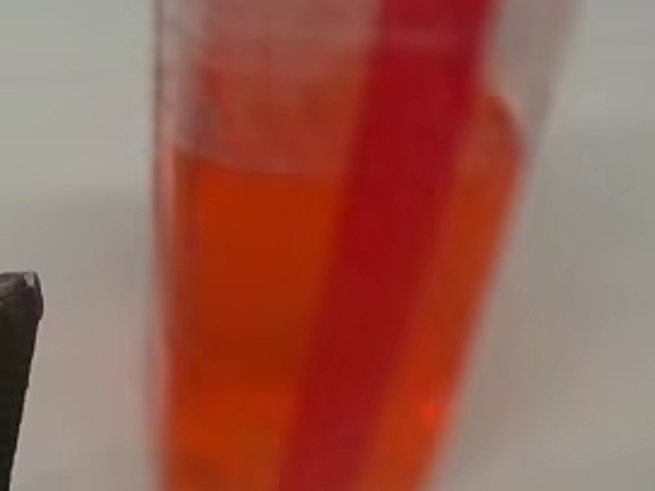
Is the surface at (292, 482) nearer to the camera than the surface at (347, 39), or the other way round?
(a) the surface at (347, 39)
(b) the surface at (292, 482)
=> a
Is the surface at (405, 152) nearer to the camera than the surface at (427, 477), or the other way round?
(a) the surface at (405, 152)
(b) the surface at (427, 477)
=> a
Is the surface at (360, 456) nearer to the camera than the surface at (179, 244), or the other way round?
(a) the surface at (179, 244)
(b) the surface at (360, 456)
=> a
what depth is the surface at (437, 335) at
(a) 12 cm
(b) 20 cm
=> a
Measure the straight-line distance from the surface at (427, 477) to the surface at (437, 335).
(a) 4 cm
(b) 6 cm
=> a
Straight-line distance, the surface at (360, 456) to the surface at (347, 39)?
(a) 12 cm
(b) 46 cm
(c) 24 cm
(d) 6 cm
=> d
